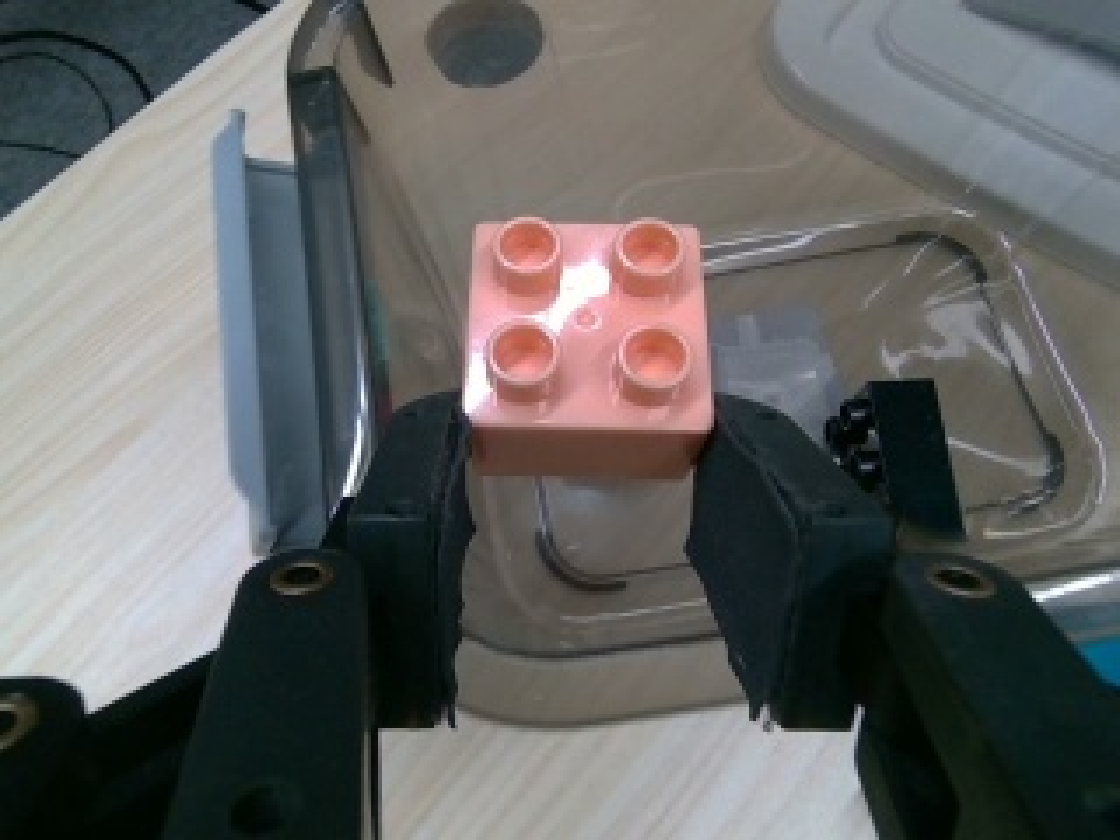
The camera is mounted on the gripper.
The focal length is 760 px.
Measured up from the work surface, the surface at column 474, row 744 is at 0.0 cm.
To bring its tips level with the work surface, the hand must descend 13.6 cm.
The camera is 24.6 cm above the work surface.
